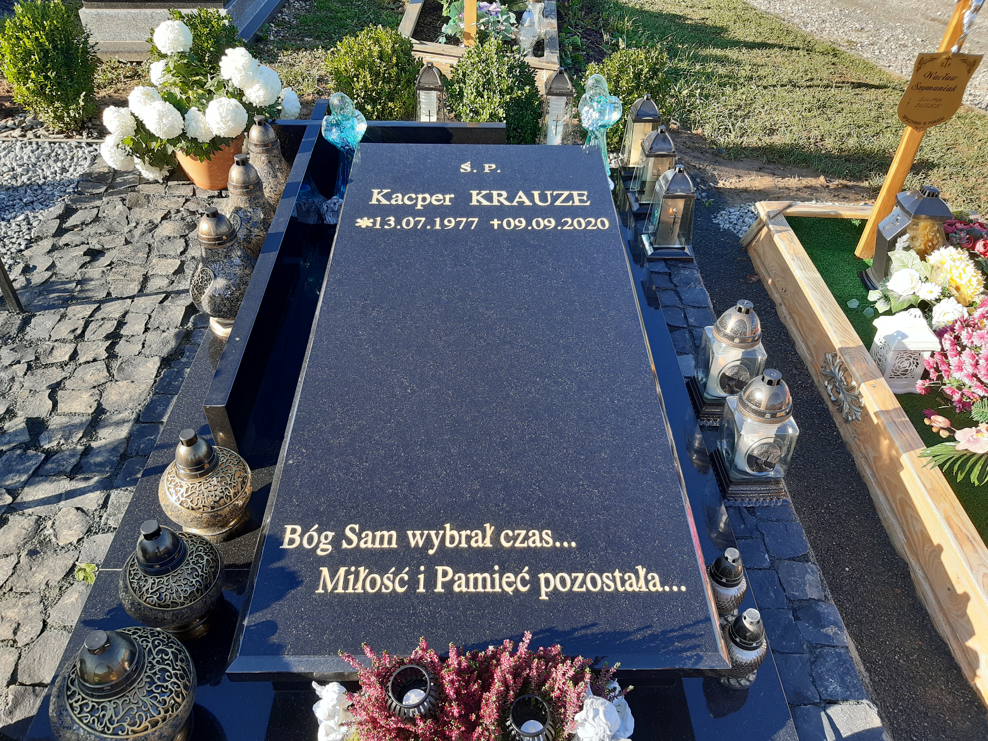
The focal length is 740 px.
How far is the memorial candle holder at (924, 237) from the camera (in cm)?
231.3
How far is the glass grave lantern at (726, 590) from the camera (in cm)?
147.8
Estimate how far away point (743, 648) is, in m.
1.33
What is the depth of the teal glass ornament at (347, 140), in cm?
278.9
